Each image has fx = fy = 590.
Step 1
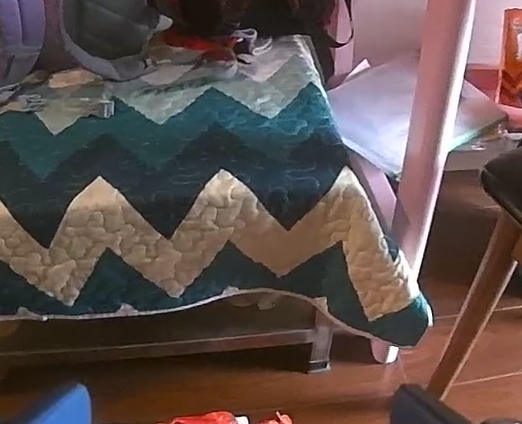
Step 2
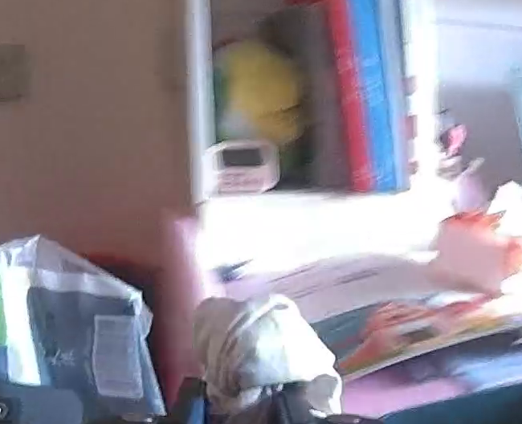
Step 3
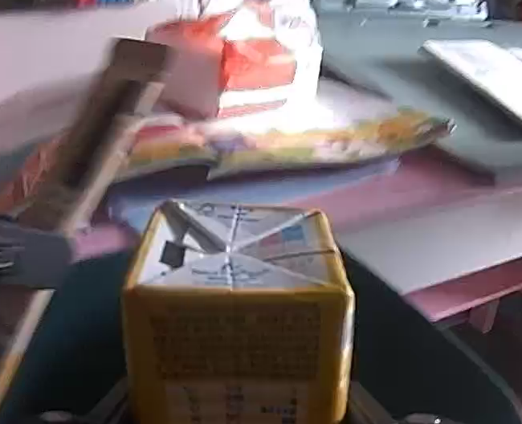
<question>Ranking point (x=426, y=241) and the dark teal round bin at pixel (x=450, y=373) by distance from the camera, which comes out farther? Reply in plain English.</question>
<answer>Point (x=426, y=241) is further away.</answer>
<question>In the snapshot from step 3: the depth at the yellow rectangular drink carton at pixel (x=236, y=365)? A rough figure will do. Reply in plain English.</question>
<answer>The camera is 4 inches from the yellow rectangular drink carton at pixel (x=236, y=365).</answer>
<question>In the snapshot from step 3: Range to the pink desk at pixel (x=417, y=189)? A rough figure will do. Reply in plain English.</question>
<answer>Looks like 17 inches.</answer>
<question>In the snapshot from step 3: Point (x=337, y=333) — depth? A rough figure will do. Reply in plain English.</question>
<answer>Somewhere near 4 inches.</answer>
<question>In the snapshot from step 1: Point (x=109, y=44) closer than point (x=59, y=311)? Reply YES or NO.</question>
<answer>NO</answer>
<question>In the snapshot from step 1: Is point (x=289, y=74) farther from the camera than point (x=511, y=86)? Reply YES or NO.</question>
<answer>NO</answer>
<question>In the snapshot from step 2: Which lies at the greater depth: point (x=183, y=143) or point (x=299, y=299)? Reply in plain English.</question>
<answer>Point (x=183, y=143) is deeper.</answer>
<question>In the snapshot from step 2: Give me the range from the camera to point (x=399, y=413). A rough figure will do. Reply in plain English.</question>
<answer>It's roughly 15 inches from the lens.</answer>
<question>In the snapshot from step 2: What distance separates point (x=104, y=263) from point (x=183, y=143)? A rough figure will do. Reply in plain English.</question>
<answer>It's about 8 inches.</answer>
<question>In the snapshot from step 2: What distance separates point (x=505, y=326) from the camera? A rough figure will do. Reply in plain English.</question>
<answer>That's 17 inches.</answer>
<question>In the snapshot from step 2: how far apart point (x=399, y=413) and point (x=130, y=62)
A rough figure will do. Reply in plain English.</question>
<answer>It comes to 27 inches.</answer>
